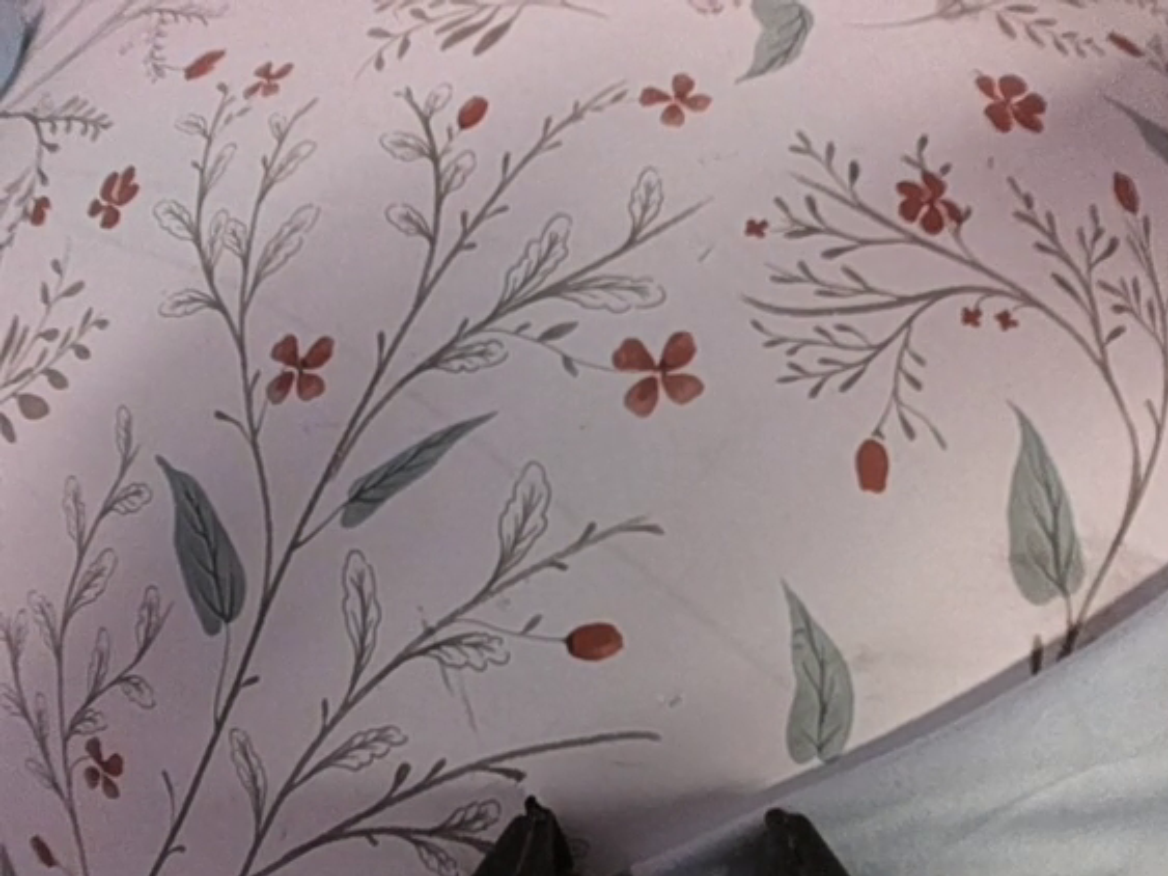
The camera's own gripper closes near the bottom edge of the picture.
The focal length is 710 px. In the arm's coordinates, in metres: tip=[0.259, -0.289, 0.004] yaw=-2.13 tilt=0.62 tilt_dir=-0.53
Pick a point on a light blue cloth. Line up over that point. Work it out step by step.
Light blue cloth: pixel (1044, 841)
Where the gripper would land: (660, 841)
Gap right in the picture ≈ 0.062 m
Gap up in the picture ≈ -0.005 m
Picture right, in the arm's axes = (cos(yaw), sin(yaw)) = (cos(-2.13), sin(-2.13)) = (-0.531, -0.848)
Picture up, in the arm's axes = (-sin(yaw), cos(yaw)) = (0.848, -0.531)
Move = gap right × picture right + gap up × picture up = 0.062 × (-0.531, -0.848) + (-0.005) × (0.848, -0.531) = (-0.037, -0.050) m
New position = tip + move = (0.259, -0.289) + (-0.037, -0.050) = (0.222, -0.339) m
Length of the move = √((-0.037)² + (-0.050)²) = 0.062 m
Lined up already (within 0.02 m)? 0.062 ≥ 0.02, so no
